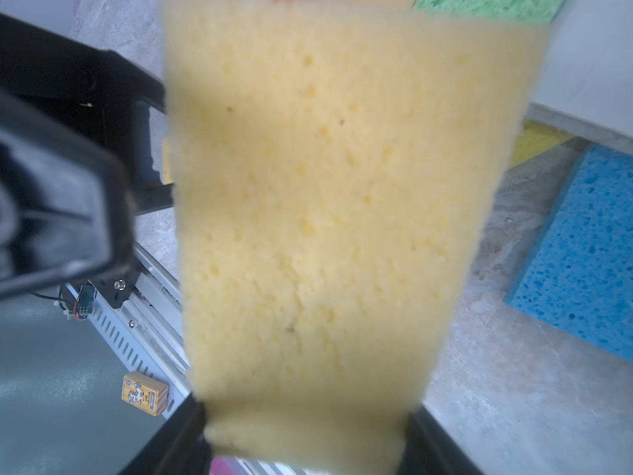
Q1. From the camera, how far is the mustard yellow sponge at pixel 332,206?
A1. 0.058 metres

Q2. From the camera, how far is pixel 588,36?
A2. 0.160 metres

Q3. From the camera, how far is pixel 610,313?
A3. 0.189 metres

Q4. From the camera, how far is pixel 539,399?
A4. 0.210 metres

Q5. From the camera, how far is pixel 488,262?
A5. 0.224 metres

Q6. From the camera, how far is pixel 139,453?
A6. 0.060 metres

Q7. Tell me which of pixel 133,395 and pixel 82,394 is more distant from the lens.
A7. pixel 82,394

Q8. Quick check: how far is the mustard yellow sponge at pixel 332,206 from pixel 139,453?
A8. 0.070 metres

